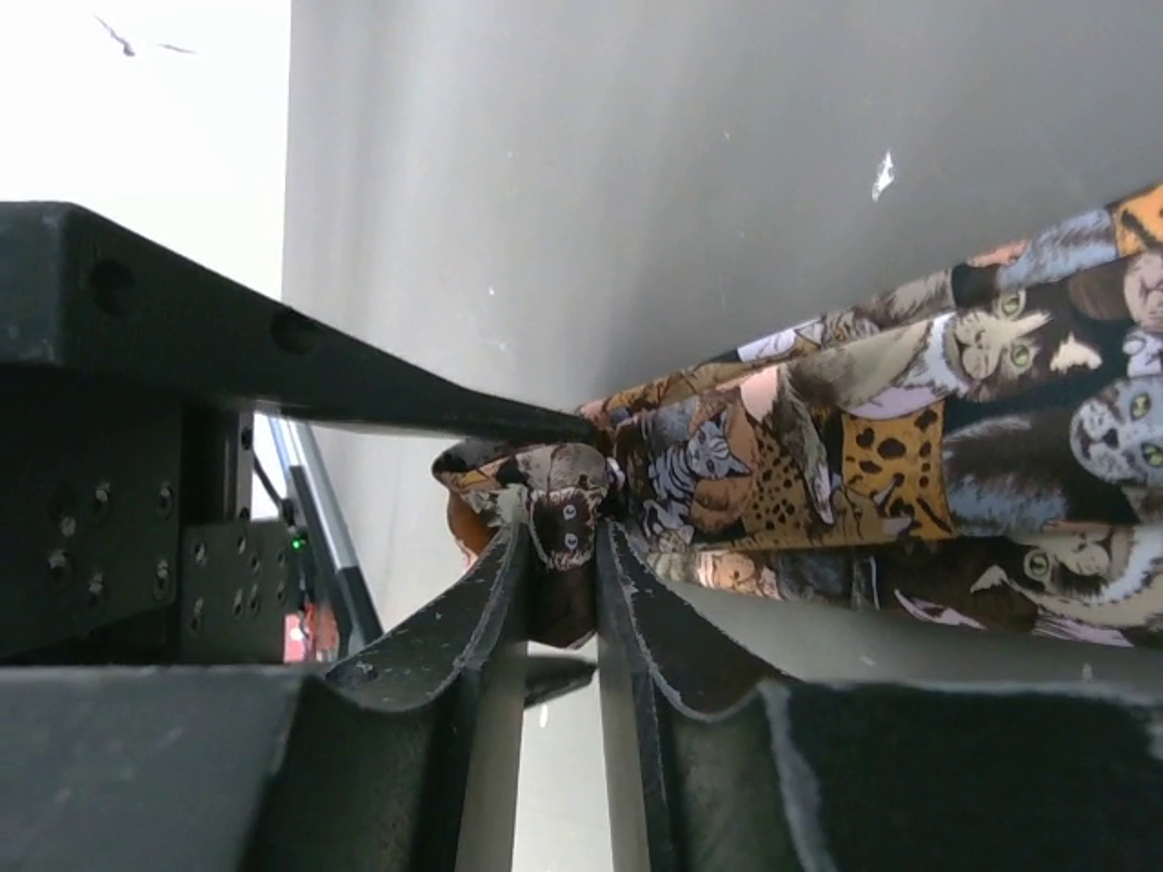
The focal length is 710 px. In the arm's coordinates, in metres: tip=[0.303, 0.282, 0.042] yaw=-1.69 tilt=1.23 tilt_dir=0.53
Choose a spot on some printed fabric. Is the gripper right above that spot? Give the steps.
Printed fabric: pixel (934, 453)
Spot straight below the gripper: (679, 528)
Offset right in the picture ≈ 0.072 m
Offset up in the picture ≈ 0.020 m
Picture right, in the arm's axes = (cos(yaw), sin(yaw)) = (cos(-1.69), sin(-1.69)) = (-0.119, -0.993)
Picture up, in the arm's axes = (-sin(yaw), cos(yaw)) = (0.993, -0.119)
Move = offset right * picture right + offset up * picture up = 0.072 * (-0.119, -0.993) + 0.020 * (0.993, -0.119) = (0.011, -0.074) m
New position = tip + move = (0.303, 0.282) + (0.011, -0.074) = (0.314, 0.208) m
Length of the move = sqrt(0.011^2 + (-0.074)^2) = 0.075 m
Lined up (within 0.02 m)? 0.075 >= 0.02, so no
